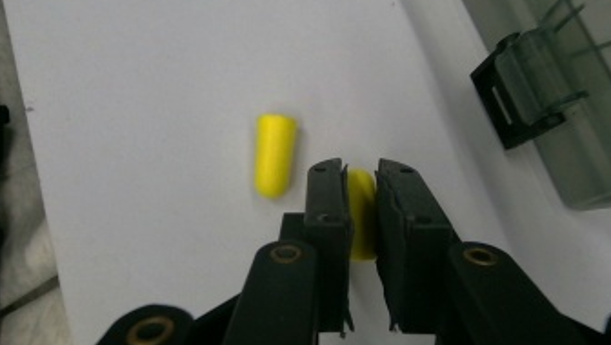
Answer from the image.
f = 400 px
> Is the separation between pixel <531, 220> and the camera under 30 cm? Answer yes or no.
Yes
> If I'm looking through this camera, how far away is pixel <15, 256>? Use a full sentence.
The distance between the camera and pixel <15, 256> comes out to 19.6 cm.
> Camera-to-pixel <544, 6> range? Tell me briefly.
The z-distance from the camera to pixel <544, 6> is 9.3 cm.
